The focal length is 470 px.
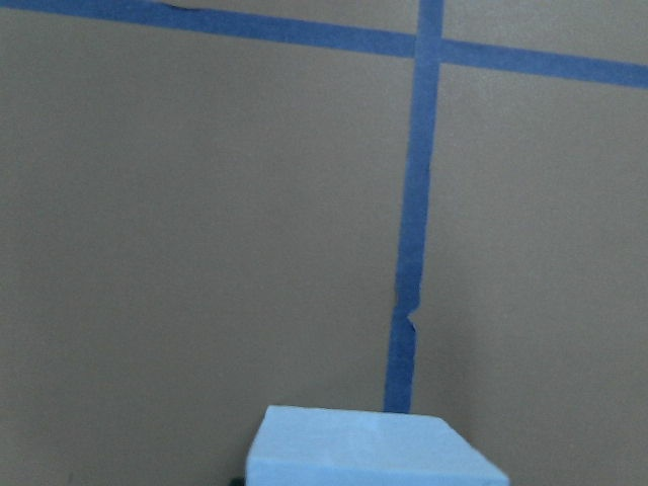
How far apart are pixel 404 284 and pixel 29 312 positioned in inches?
5.22

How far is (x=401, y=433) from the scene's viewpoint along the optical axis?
0.13 meters

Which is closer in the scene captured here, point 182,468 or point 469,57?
point 182,468

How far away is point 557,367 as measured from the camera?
169mm

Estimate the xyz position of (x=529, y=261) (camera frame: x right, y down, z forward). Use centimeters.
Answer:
(7.6, 0.8, 17.4)

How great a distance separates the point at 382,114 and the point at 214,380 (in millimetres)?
115

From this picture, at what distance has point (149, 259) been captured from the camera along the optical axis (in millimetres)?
167

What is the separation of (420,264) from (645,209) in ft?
0.30

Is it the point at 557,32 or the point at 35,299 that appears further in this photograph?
the point at 557,32

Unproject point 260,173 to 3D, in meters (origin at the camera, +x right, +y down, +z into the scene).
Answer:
(-0.023, -0.025, 0.173)

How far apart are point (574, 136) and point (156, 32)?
16.5 cm

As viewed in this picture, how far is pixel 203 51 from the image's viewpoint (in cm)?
17.7

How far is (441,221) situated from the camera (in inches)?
6.85

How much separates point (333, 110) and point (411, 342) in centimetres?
9.1

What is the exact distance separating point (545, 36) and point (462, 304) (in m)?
0.11

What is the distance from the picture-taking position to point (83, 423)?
0.521 ft

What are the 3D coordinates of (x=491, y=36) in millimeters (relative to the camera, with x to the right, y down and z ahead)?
(66, -81, 184)

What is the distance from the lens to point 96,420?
15.9 cm

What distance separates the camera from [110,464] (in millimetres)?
158

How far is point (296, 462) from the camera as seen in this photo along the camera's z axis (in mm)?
105
